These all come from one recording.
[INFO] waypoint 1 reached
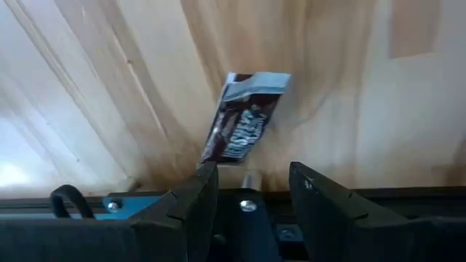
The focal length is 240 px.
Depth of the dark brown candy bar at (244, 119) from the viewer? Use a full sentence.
The dark brown candy bar at (244, 119) appears at a camera distance of 125 millimetres.

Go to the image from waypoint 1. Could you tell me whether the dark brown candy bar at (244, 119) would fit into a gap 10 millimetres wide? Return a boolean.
False

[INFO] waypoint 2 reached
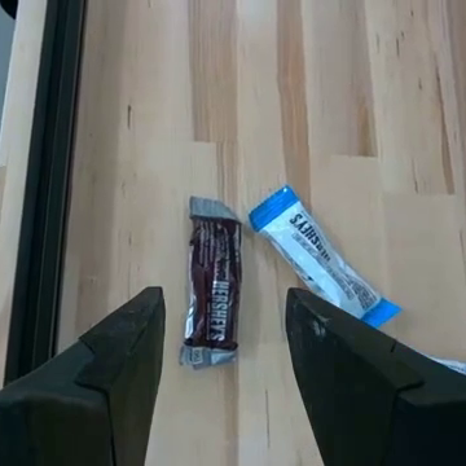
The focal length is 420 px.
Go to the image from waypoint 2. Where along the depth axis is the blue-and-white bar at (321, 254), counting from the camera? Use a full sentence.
Along the camera's viewing axis, the blue-and-white bar at (321, 254) is 221 millimetres out.

